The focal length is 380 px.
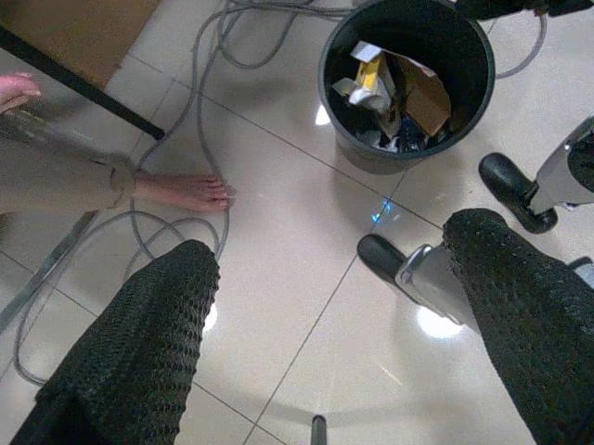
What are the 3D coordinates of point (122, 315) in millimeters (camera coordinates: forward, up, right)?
(65, -16, -31)

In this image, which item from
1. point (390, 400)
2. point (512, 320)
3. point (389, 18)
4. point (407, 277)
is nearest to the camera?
point (512, 320)

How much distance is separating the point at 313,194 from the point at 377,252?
0.17 m

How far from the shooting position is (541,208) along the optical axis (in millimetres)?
645

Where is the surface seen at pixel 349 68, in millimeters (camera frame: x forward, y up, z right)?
(604, 250, 76)

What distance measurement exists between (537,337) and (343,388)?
28.01 inches

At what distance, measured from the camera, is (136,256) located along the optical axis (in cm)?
77.5

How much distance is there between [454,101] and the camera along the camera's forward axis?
61.3 centimetres

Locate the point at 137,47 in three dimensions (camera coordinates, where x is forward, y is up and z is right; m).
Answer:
(0.810, 0.382, -0.357)

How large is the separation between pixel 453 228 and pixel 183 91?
800 millimetres

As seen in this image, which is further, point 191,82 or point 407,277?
point 191,82

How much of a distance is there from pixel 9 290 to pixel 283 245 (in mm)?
599

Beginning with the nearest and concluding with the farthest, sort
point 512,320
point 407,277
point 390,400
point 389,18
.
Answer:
point 512,320, point 407,277, point 389,18, point 390,400

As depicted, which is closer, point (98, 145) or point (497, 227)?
point (497, 227)

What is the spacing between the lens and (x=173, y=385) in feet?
0.23

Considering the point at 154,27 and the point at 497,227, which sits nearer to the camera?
the point at 497,227

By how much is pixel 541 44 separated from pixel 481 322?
84.5 cm

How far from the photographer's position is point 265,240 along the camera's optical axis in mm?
751

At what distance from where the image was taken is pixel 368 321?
714 mm

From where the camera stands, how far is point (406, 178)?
0.72 meters

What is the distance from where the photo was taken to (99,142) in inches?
31.54

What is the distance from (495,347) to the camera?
0.08 m

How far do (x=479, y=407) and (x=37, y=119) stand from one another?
107.0 centimetres
